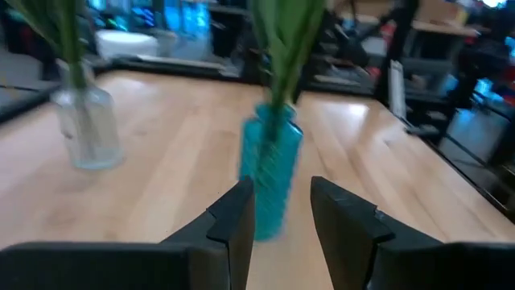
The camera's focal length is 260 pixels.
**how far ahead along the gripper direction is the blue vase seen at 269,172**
Approx. 10.3 cm

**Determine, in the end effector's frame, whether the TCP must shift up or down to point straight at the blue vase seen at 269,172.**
Down

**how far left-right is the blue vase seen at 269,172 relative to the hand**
0.2 cm left

